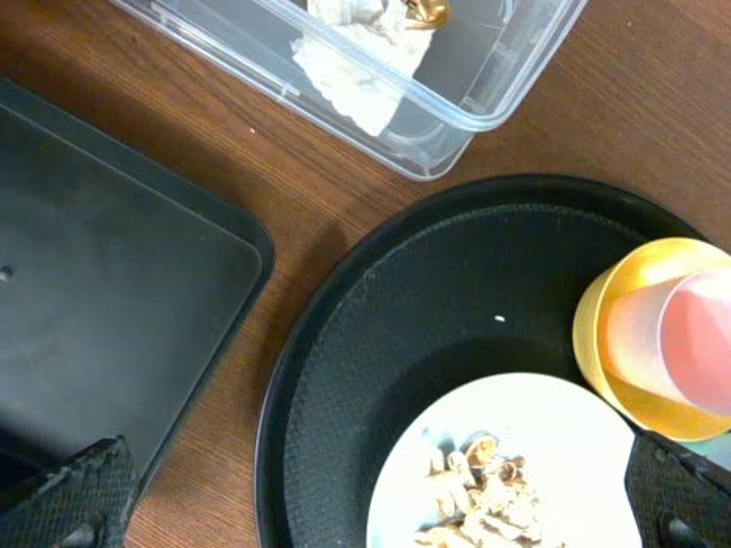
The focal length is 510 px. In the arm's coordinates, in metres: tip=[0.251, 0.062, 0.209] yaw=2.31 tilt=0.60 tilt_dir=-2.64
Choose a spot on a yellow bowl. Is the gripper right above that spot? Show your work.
Yellow bowl: pixel (670, 258)
Spot straight below the gripper: (325, 382)
Error right in the picture ≈ 0.202 m
Error up in the picture ≈ 0.076 m
Picture right, in the arm's axes = (cos(yaw), sin(yaw)) = (cos(2.31), sin(2.31)) = (-0.674, 0.739)
Picture up, in the arm's axes = (-sin(yaw), cos(yaw)) = (-0.739, -0.674)
Move = error right · picture right + error up · picture up = 0.202 · (-0.674, 0.739) + 0.076 · (-0.739, -0.674) = (-0.192, 0.098) m
New position = tip + move = (0.251, 0.062) + (-0.192, 0.098) = (0.059, 0.160) m
Length of the move = √((-0.192)² + 0.098²) = 0.216 m
Lined up (within 0.02 m)? 0.216 ≥ 0.02, so no
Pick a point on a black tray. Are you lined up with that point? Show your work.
Black tray: pixel (489, 256)
Spot straight below the gripper: (325, 382)
Error right in the picture ≈ 0.105 m
Error up in the picture ≈ 0.081 m
Picture right, in the arm's axes = (cos(yaw), sin(yaw)) = (cos(2.31), sin(2.31)) = (-0.674, 0.739)
Picture up, in the arm's axes = (-sin(yaw), cos(yaw)) = (-0.739, -0.674)
Move = error right · picture right + error up · picture up = 0.105 · (-0.674, 0.739) + 0.081 · (-0.739, -0.674) = (-0.131, 0.023) m
New position = tip + move = (0.251, 0.062) + (-0.131, 0.023) = (0.120, 0.085) m
Length of the move = √((-0.131)² + 0.023²) = 0.133 m
Lined up (within 0.02 m)? 0.133 ≥ 0.02, so no
